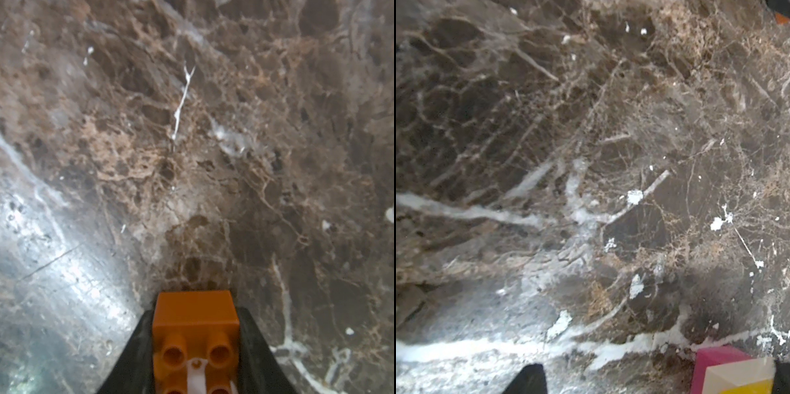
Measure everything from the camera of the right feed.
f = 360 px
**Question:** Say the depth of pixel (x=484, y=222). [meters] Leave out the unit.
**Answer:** 0.129

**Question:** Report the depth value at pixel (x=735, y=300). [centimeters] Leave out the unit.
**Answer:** 21.2

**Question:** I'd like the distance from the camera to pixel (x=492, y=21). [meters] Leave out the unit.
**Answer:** 0.124

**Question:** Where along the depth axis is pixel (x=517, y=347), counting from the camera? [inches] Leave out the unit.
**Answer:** 5.5

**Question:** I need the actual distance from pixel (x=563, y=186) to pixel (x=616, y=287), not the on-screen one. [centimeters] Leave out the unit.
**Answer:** 5.1

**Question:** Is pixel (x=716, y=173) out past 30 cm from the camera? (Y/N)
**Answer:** N

